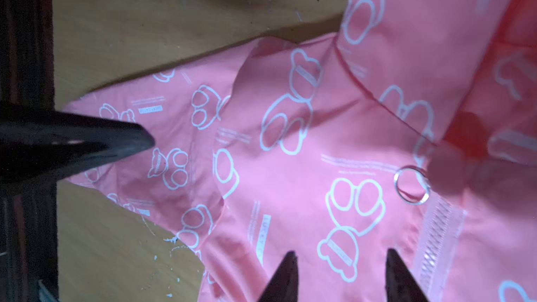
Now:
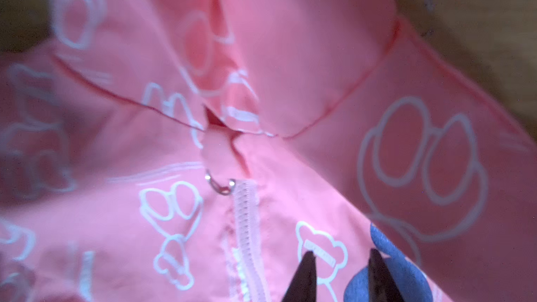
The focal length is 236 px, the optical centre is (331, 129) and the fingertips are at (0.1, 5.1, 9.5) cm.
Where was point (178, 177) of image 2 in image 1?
[373, 175]
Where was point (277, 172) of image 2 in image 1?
[509, 213]
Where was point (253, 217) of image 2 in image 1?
[447, 248]
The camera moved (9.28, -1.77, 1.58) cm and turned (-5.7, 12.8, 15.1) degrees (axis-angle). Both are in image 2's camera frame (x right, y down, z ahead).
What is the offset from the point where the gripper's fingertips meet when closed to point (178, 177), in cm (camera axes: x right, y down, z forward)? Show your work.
Same point in image 1: (373, 175)
Lens distortion: small
Corrected for the turn = (373, 175) rotated by (5.7, -12.8, -15.1) degrees = (327, 145)
Disparity in x = 327 - 178 = 149 px
Pixels from centre = 327 - 331 = -4 px
Depth = (focal length * move right - pixels from centre * move ahead) / disparity = (236 * 9.28 - (-4) * 1.58) / 149 = (2190.08 - (-6.32)) / 149 = 2196.4 / 149 = 14.7 cm
Right of the camera ≈ -9.5 cm
Down from the camera ≈ 2.8 cm
Offset = (right, down, depth) - fingertips = (-9.5, 2.8, 14.7) - (0.1, 5.1, 9.5) = (-9.6, -2.3, 5.2) cm
Between the fingers? no
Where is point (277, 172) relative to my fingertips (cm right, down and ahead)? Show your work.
Same point in image 1: (509, 213)
Lens distortion: small
Corrected for the turn = (509, 213) rotated by (5.7, -12.8, -15.1) degrees = (445, 143)
Disparity in x = 445 - 277 = 168 px
Pixels from centre = 445 - 331 = 114 px
Depth = (focal length * move right - pixels from centre * move ahead) / disparity = (236 * 9.28 - 114 * 1.58) / 168 = (2190.08 - 180.12) / 168 = 2009.96 / 168 = 12.0 cm
Right of the camera ≈ -2.7 cm
Down from the camera ≈ 2.0 cm
Offset = (right, down, depth) - fingertips = (-2.7, 2.0, 12.0) - (0.1, 5.1, 9.5) = (-2.8, -3.1, 2.5) cm
Between the fingers? no
